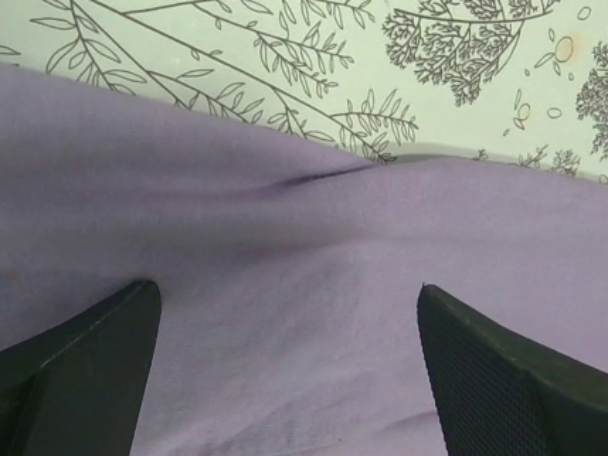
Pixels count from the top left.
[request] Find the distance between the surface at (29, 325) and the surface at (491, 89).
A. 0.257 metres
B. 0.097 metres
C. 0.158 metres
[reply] C
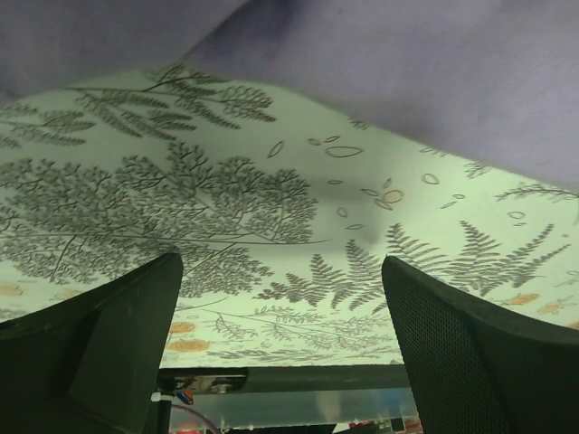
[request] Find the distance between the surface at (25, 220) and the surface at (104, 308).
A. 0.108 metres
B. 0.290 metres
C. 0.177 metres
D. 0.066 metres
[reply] D
